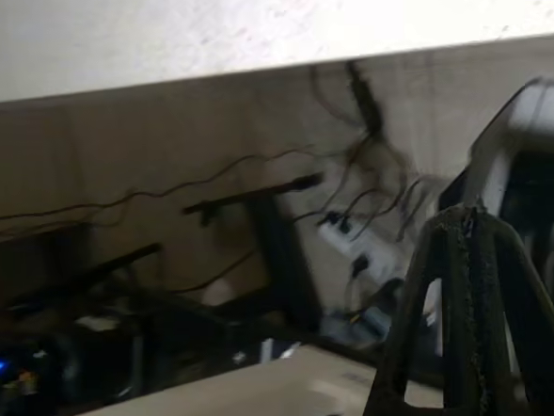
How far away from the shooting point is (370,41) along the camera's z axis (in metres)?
0.32

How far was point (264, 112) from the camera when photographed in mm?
1604

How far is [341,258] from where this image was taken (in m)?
1.42

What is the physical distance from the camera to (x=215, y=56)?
404 mm

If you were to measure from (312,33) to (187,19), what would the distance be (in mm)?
103

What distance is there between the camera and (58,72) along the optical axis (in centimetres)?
54.1

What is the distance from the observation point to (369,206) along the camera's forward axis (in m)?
1.39

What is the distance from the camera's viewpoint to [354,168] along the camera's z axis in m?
1.41

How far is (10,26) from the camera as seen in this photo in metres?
0.57

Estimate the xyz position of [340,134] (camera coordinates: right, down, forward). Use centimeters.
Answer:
(14.9, -16.9, 142.9)

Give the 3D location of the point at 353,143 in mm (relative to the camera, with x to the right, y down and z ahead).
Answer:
(176, -146, 1403)

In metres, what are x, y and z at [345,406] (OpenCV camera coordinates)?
(0.051, 0.150, 0.451)

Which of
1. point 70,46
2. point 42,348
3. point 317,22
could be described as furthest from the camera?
point 42,348

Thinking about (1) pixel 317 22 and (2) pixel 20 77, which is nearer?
(1) pixel 317 22

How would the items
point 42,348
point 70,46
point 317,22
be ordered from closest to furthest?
point 317,22 → point 70,46 → point 42,348

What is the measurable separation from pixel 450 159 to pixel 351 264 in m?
0.34

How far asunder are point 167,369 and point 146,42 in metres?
0.35

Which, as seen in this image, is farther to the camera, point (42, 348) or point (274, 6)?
point (42, 348)

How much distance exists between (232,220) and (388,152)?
0.58 meters

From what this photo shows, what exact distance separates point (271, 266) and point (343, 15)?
125.7 centimetres

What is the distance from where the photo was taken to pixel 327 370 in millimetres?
492

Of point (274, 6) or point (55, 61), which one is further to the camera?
point (55, 61)

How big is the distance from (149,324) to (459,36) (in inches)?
19.17
